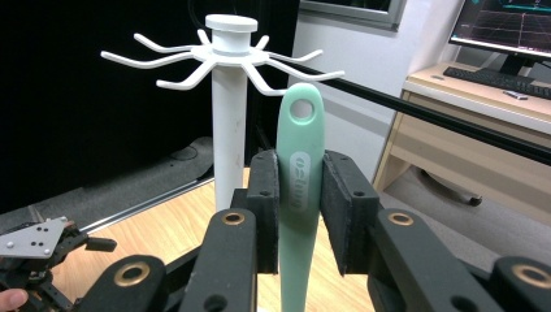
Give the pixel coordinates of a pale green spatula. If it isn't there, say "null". 299,189
